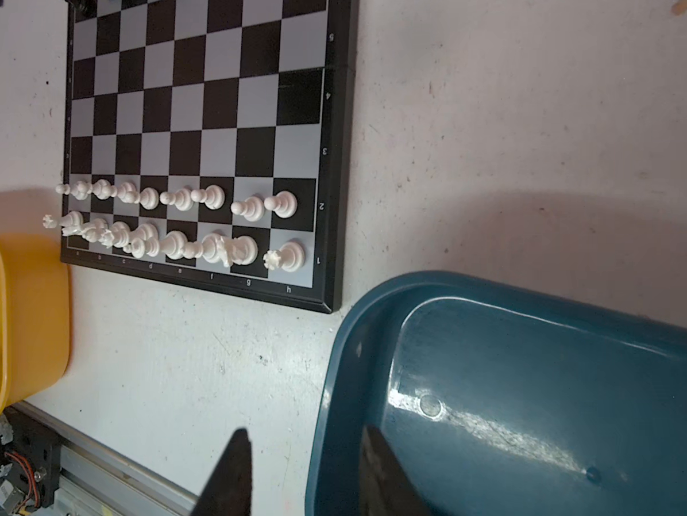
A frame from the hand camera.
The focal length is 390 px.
<question>what depth is the teal tray at x=664, y=423 at</question>
<answer>That's 20.0 cm.</answer>
<question>the surface at x=19, y=369 further from lens than the surface at x=459, y=35</question>
<answer>Yes</answer>
<question>At what distance from the camera does the surface at x=587, y=180 appear?</question>
<answer>Somewhere near 20.5 cm.</answer>
<question>distance camera the surface at x=115, y=470</question>
<answer>The surface at x=115, y=470 sits about 35.6 cm away.</answer>
<question>Give the depth of the surface at x=524, y=364 relative to the camera.</question>
<answer>The surface at x=524, y=364 sits about 21.9 cm away.</answer>
<question>Tell me the distance from the viewpoint to the surface at x=514, y=463.</question>
<answer>That's 22.5 cm.</answer>
